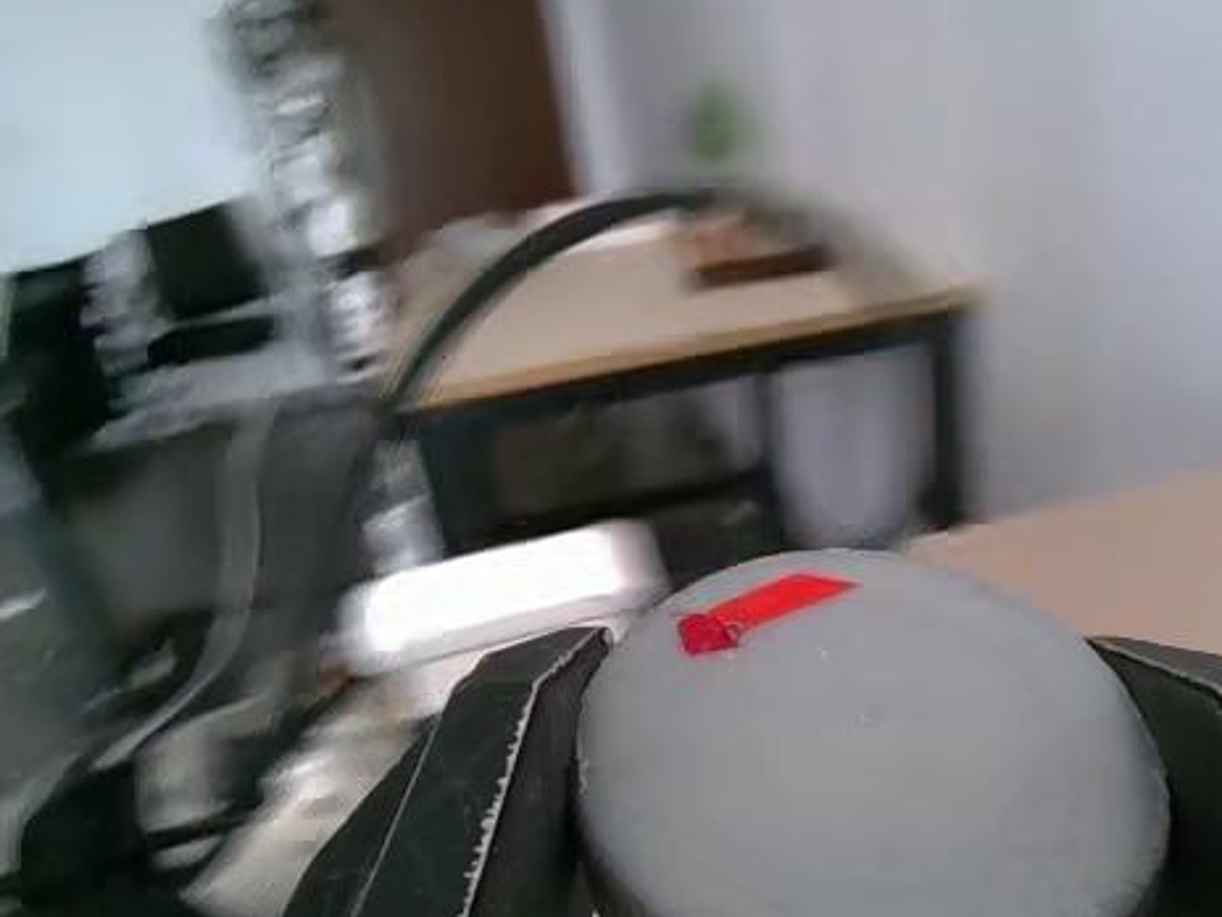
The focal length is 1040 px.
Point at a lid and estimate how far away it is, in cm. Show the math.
Pixel: (886, 831)
Edges: (579, 715), (1144, 910)
Span in pixels = √((1144 - 579)² + (910 - 715)²) = 598 px
True span ≈ 4.6 cm
Distance = focal length · true span / span in pixels = 1040 · 4.6 / 598 = 8.0 cm
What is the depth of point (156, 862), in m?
0.279
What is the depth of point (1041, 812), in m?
0.077
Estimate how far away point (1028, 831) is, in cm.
7.6
